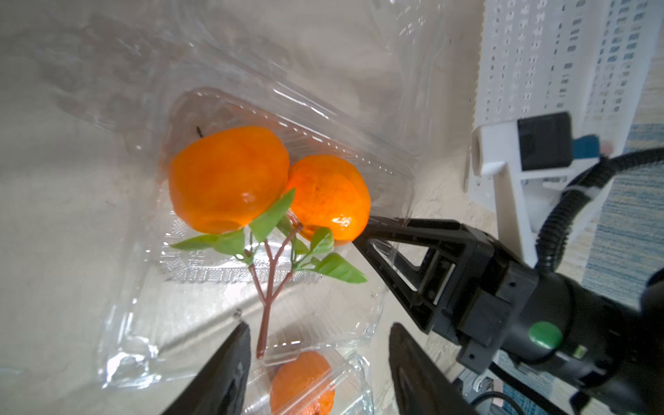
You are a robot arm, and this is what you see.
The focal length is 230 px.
> Suppose the picture is rotated 270 degrees clockwise. Is the white perforated basket @ (x=565, y=56) then in the bottom or top half?
top
> Which way, right or left, should you tell someone standing behind the camera and facing the same way to turn so the white perforated basket @ (x=565, y=56) is straight ahead?
right
